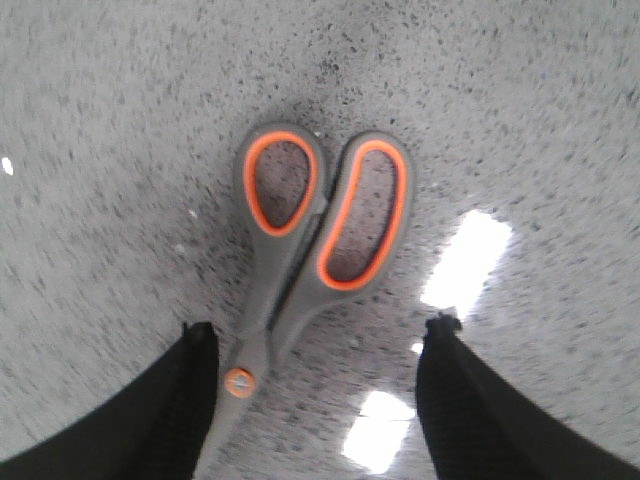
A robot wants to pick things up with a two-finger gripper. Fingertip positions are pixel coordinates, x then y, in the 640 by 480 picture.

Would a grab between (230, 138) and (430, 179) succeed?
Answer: Yes

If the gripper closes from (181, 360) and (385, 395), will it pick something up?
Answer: No

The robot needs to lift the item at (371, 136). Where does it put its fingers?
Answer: [[222, 206], [426, 212]]

